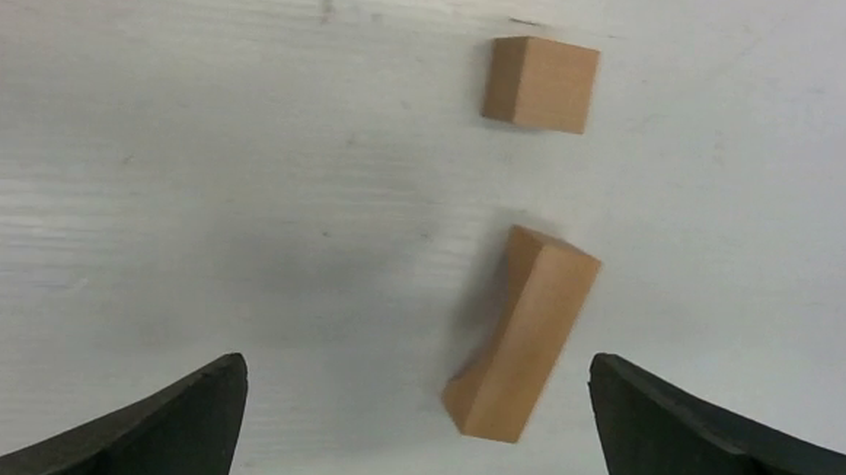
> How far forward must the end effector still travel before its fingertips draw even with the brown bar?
about 1.0 inches
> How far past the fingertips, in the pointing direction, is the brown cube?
about 2.7 inches
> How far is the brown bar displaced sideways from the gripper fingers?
right by 1.3 inches
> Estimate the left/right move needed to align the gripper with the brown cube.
right by 1.3 inches
